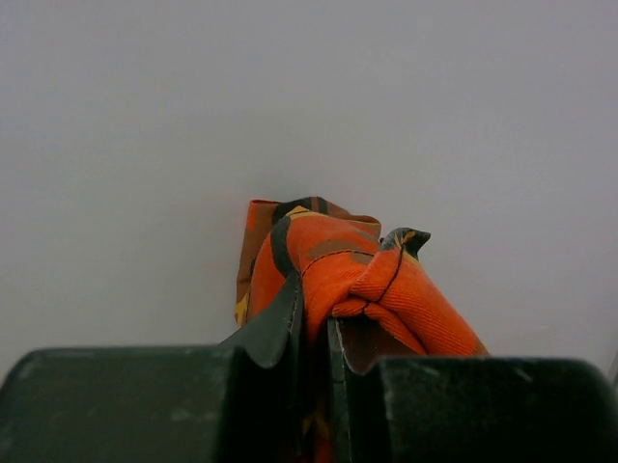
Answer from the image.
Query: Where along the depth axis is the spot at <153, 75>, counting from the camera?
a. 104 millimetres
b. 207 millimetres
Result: b
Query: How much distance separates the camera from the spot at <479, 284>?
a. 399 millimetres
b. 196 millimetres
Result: a
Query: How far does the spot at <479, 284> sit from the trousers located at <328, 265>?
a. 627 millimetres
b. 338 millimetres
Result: b
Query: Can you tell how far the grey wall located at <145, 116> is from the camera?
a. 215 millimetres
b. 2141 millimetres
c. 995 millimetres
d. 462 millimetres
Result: a
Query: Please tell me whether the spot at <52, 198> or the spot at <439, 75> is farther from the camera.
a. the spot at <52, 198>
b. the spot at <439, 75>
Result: b
